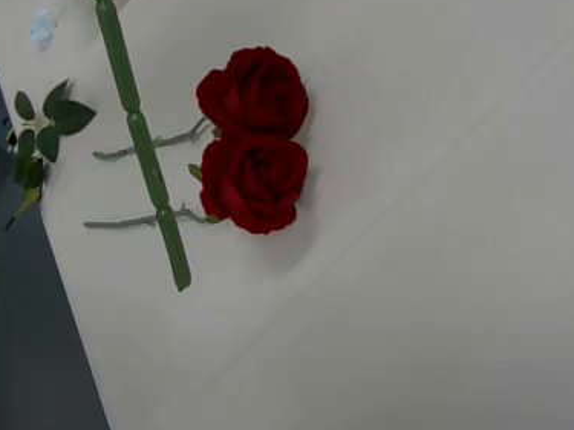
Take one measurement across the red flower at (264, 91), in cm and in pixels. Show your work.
Actual size: about 9.3 cm
Opposite edges: (200, 86), (307, 95)
Size in pixels = sqrt((307 - 200)^2 + (95 - 86)^2) = 107 px
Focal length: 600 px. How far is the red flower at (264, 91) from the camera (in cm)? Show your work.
Depth = focal length * actual size / size in pixels = 600 * 9.3 / 107 = 52.1 cm
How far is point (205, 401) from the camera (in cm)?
51.1
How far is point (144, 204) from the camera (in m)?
0.632
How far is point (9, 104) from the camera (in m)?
0.869
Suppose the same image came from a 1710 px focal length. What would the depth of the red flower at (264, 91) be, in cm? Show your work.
Depth = focal length * actual size / size in pixels = 1710 * 9.3 / 107 = 148.6 cm
